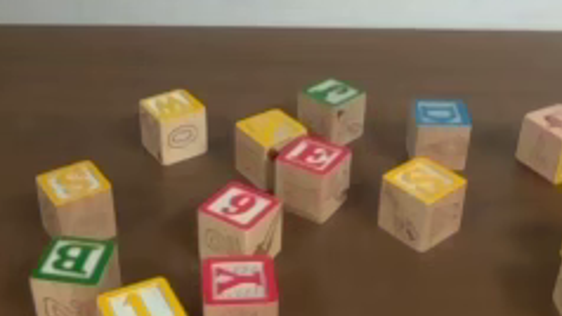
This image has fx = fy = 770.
Q1. Camera distance of the pale picture cube located at (171,114)?
A1. 454 millimeters

Q2. Camera distance of the green-lettered cube located at (76,270)?
A2. 330 millimeters

Q3. I'd like to know the width of the pale picture cube located at (171,114).
A3. 38 millimeters

